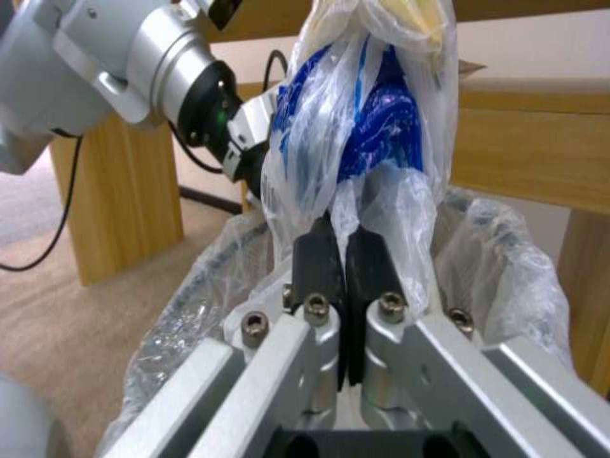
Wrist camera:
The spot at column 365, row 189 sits 14.3 cm from the camera.
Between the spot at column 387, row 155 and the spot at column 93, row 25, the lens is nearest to the spot at column 387, row 155.
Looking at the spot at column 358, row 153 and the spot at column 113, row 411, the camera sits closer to the spot at column 358, row 153.
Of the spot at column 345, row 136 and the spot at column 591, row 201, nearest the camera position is the spot at column 345, row 136.
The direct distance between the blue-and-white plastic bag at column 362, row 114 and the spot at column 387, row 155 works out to 1.8 cm.
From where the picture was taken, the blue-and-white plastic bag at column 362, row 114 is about 13.9 cm away.
